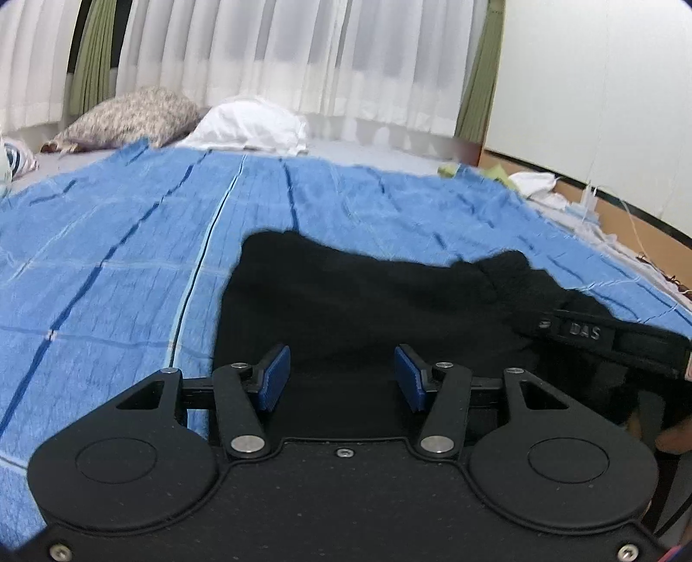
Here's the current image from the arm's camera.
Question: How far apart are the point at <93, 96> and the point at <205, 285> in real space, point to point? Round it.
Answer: 173 cm

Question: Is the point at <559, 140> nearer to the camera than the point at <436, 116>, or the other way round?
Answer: the point at <559, 140>

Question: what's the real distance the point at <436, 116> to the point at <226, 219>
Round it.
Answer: 169 cm

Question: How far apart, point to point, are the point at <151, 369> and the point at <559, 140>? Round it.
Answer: 151 cm

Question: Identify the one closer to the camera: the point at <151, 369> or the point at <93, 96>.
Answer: the point at <151, 369>

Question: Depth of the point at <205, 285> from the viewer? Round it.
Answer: 26 cm

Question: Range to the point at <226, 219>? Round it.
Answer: 39 cm

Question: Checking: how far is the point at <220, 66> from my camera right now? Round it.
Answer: 134 cm

